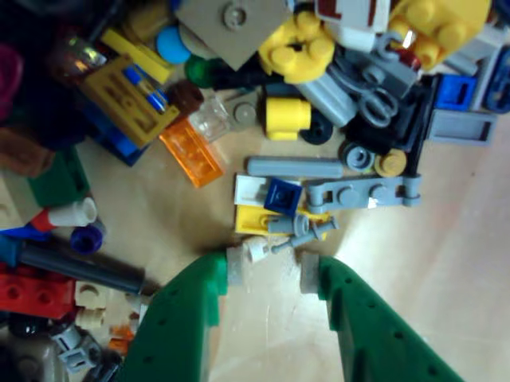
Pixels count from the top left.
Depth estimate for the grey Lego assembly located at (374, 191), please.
3.3 inches.

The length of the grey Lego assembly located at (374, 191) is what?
1.3 inches.

